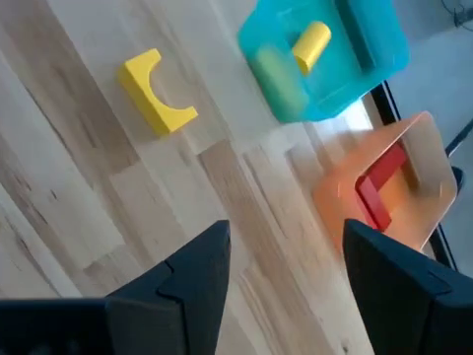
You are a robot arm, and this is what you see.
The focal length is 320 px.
Question: Is the yellow arch block at (x=166, y=117) positioned to the left or right of the gripper in this frame?
Answer: Left

Question: Which way is the yellow cylinder from the fingertips, left or right, and how far?
Answer: 4 cm to the right

Question: Please estimate how far the yellow arch block at (x=166, y=117) lies ahead of the gripper tips along its pointing axis.
Answer: Approx. 15 cm

Question: Along the approach vector, what's the offset from the TCP to the yellow cylinder?
Answer: Approx. 27 cm

Question: How big a vertical shift, in the end effector's frame, aims the gripper at the yellow cylinder?
Answer: 7 cm up

